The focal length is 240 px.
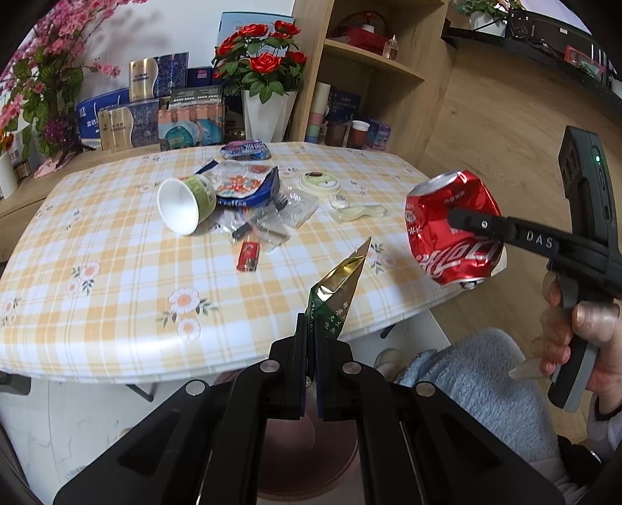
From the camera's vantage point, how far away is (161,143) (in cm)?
55.0

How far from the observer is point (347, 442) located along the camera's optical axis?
328mm

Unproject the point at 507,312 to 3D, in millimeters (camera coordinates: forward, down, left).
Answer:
(595, 197, -669)

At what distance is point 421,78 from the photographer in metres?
0.631

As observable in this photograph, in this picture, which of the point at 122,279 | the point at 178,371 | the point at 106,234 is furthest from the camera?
the point at 106,234

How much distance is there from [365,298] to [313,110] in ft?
2.071

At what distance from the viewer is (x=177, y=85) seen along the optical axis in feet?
1.882

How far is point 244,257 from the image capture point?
0.304 metres

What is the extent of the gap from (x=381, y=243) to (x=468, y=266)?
0.231 metres

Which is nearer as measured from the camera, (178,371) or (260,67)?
(178,371)

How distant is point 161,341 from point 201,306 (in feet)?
0.205

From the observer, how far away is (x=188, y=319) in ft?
0.756

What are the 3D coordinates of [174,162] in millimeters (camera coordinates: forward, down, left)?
(493, -224, 336)

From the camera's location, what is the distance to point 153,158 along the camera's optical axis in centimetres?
50.1

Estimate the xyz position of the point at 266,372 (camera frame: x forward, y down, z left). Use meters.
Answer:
(0.073, 0.041, 0.015)

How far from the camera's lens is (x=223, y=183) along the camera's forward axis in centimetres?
37.7

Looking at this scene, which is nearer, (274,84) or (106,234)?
(106,234)

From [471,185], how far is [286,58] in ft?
2.221

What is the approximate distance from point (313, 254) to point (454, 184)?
218mm

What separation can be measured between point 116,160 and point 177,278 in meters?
0.634

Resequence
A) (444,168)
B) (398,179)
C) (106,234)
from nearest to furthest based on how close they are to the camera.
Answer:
(106,234) → (398,179) → (444,168)

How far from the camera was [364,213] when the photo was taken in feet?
1.437

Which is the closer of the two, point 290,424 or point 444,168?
point 290,424
